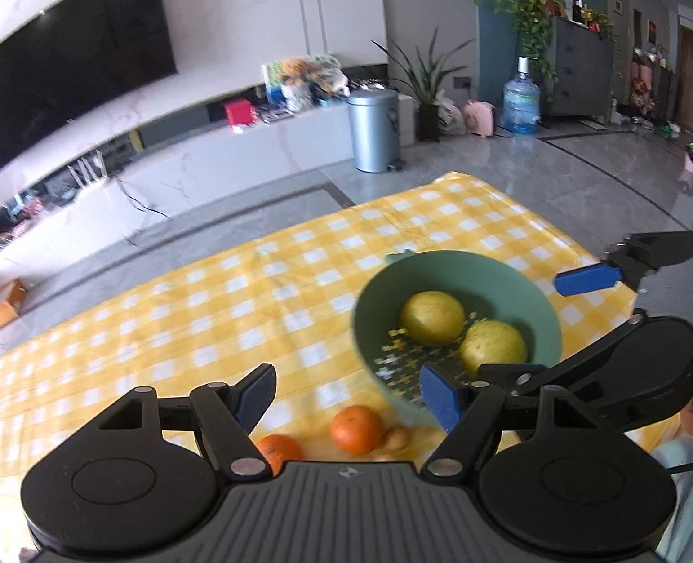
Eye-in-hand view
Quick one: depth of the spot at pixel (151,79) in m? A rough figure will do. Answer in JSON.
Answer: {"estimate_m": 1.2}
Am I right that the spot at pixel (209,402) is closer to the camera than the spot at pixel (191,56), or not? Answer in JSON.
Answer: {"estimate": true}
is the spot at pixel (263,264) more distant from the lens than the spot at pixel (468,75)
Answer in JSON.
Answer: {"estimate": false}
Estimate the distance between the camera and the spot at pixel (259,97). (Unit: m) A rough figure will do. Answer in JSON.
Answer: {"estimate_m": 1.6}
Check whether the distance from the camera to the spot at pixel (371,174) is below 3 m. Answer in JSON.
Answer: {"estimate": true}
